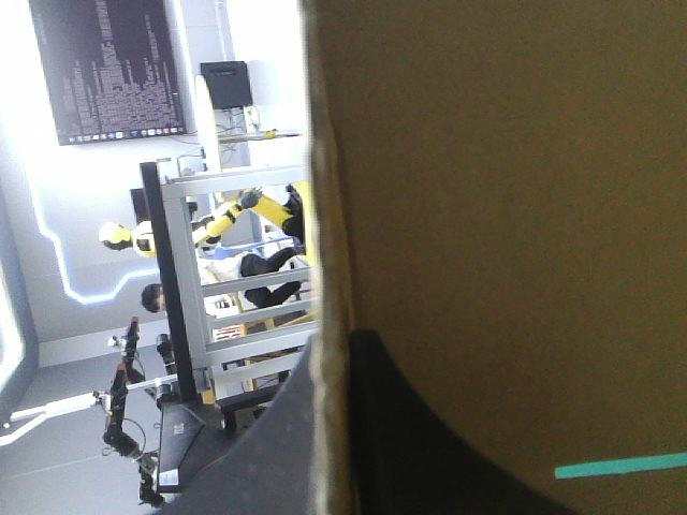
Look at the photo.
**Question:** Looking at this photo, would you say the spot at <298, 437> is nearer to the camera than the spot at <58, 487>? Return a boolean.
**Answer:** true

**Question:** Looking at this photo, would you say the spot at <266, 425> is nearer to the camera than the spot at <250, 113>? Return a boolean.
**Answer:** true

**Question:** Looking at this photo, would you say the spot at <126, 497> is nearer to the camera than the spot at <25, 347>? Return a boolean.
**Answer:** true

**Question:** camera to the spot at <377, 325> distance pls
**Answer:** 15 cm

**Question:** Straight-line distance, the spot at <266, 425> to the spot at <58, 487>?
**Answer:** 436 cm

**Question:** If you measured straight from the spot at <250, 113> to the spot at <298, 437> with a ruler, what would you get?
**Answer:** 493 cm

